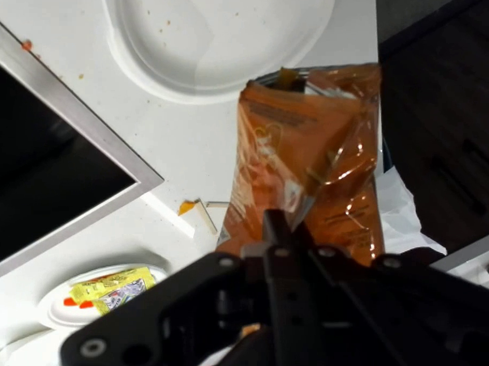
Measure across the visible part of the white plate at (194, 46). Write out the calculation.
True size ≈ 12.8 cm
Opposite edges: (110, 52), (308, 52)
Apparent size = 308 - 110 = 198 px
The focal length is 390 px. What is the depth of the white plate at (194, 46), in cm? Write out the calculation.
Depth = focal length * true size / apparent size = 390 * 12.8 / 198 = 25.2 cm
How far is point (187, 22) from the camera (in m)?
0.233
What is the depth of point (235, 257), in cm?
12.4
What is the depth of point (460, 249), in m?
1.061
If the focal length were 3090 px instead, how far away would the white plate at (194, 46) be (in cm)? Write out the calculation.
Depth = focal length * true size / apparent size = 3090 * 12.8 / 198 = 199.8 cm
